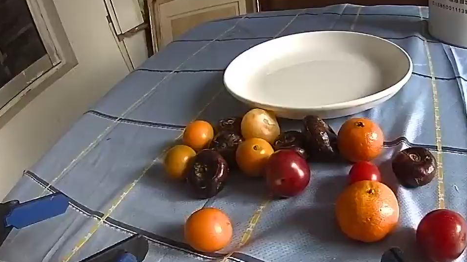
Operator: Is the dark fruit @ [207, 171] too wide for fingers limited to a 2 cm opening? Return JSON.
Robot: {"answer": true}
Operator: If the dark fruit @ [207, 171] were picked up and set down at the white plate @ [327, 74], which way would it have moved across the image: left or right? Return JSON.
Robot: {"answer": "right"}
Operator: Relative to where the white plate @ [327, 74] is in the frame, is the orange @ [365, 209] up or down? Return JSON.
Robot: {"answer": "down"}
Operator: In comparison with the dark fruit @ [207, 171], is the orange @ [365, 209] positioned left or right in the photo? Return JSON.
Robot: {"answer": "right"}
